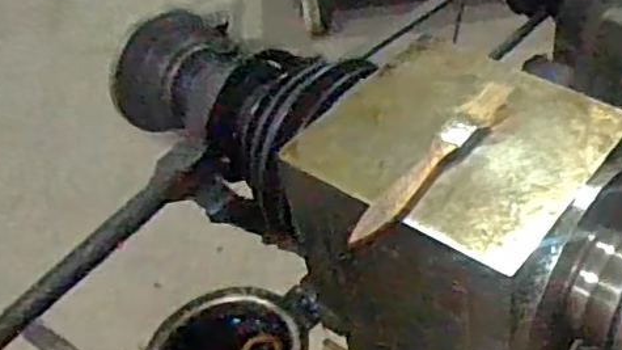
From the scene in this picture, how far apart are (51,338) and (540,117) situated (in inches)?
15.24

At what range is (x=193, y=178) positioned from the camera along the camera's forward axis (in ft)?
1.99

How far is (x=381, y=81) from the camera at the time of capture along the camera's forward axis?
1.680 feet

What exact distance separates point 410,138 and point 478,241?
0.331 feet

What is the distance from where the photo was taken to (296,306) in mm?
698

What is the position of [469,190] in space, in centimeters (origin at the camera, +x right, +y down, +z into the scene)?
(9.3, 0.9, 43.3)

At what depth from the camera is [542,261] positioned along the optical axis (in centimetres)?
39.3

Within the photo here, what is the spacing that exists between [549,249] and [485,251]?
1.48 inches

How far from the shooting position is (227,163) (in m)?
0.61

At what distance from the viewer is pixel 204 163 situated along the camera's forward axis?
61.2 centimetres

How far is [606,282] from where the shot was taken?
42.1cm

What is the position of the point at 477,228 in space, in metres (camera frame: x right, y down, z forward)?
(0.093, 0.030, 0.407)

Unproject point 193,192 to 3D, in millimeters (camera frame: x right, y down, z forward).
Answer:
(-85, 14, 604)

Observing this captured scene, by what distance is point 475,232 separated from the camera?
404 millimetres

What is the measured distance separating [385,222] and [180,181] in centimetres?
22.9

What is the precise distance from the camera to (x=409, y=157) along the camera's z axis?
462mm

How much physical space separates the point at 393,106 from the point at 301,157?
73 mm
